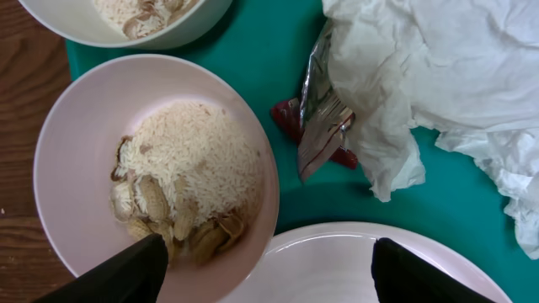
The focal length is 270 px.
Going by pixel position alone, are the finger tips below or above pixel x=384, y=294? The finger tips appear above pixel x=384, y=294 in the 2D image.
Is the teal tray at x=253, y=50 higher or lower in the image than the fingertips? The teal tray at x=253, y=50 is higher in the image.
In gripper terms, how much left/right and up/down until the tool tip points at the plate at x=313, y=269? 0.026 meters to the right and 0.059 meters down in the gripper's own frame.
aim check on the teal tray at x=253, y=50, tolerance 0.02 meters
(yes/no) no
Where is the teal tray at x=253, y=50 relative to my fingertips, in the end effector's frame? The hand-frame displacement from the fingertips to the teal tray at x=253, y=50 is 0.009 meters to the left, 0.056 meters up and 0.097 meters forward.
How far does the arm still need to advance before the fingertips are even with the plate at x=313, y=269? Around 0.042 meters to go.
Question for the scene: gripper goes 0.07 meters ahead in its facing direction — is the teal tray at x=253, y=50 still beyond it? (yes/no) yes
